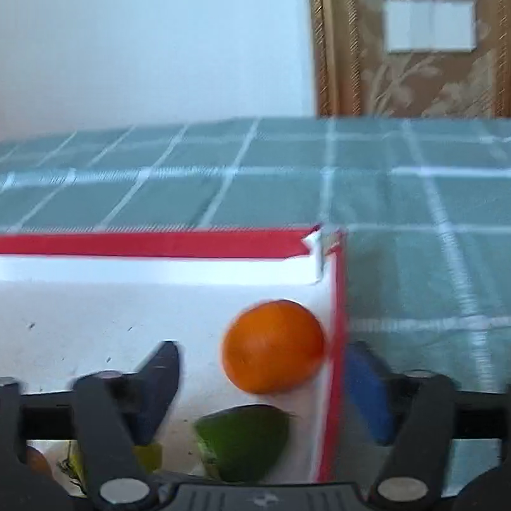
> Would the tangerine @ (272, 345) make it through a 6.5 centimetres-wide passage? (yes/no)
yes
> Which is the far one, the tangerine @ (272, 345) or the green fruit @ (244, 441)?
Of the tangerine @ (272, 345) and the green fruit @ (244, 441), the more distant from the viewpoint is the tangerine.
